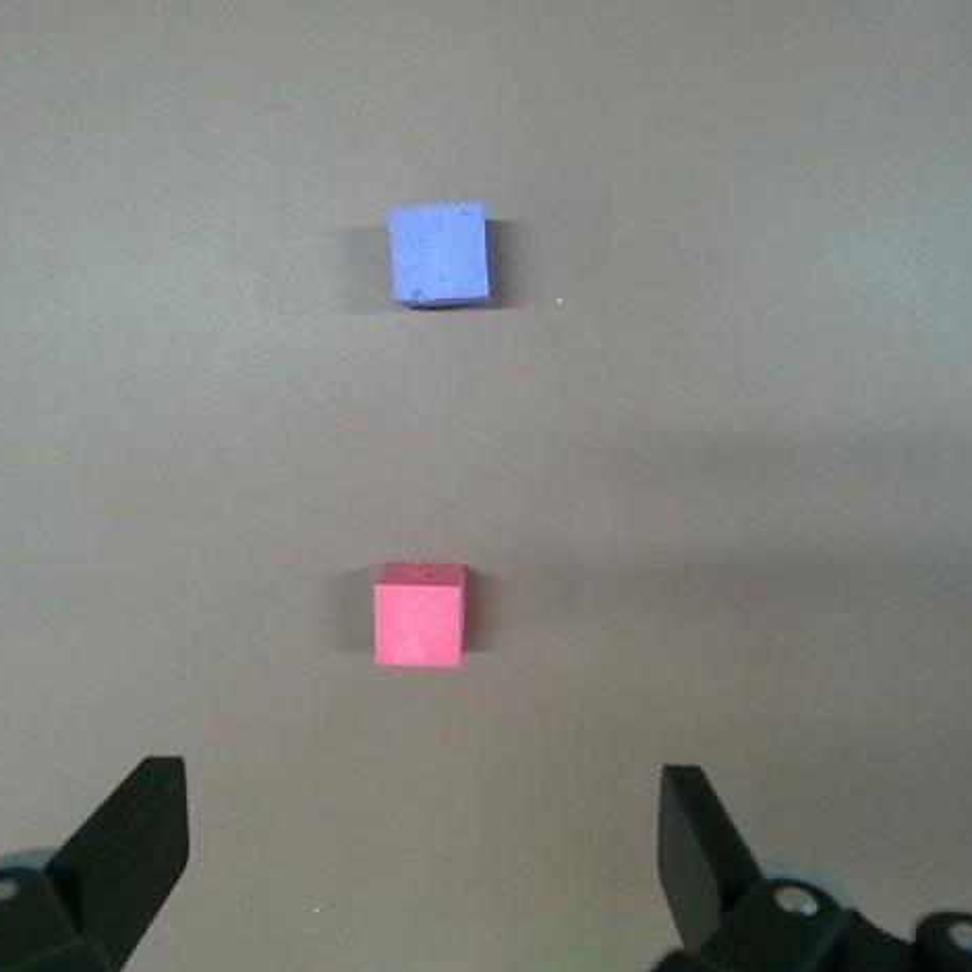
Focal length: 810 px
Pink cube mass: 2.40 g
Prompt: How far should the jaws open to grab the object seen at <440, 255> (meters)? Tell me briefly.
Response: I'd estimate 0.064 m.

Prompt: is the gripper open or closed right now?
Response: Open, jaws apart

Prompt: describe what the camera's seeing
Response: A blue cube and a pink cube sit apart on a plain grey surface, with two black gripper jaws at the bottom corners of the view.

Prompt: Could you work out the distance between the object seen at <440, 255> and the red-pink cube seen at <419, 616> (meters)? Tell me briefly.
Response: Approximately 0.242 m.

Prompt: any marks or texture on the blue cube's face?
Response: Yes, it has small dents and scuffs, with some chipping near the edges.

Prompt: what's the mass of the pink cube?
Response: 2.40 g

